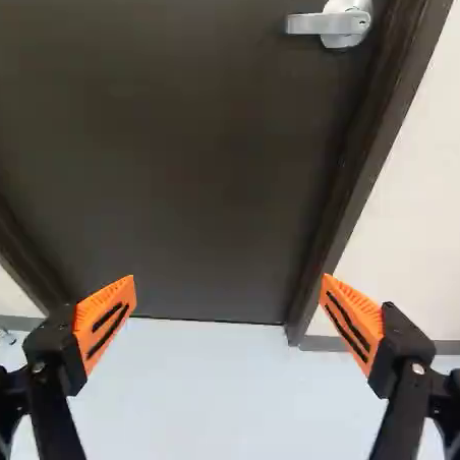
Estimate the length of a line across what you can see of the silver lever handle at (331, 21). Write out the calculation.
Real size ~ 6.6 cm
Opposite edges: (324, 6), (345, 48)
Apparent size = sqrt((345 - 324)**2 + (48 - 6)**2) = 47 px
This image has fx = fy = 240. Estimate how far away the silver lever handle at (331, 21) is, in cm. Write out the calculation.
Distance = focal length * real size / apparent size = 240 * 6.6 / 47 = 33.7 cm
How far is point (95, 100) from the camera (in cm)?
48.5
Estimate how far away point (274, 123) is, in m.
0.48
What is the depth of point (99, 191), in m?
0.64
